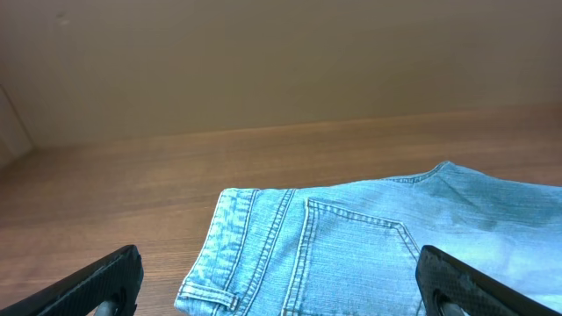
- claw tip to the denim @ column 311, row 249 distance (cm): 20.2
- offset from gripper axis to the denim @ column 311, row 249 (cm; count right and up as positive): 3.1, -13.6
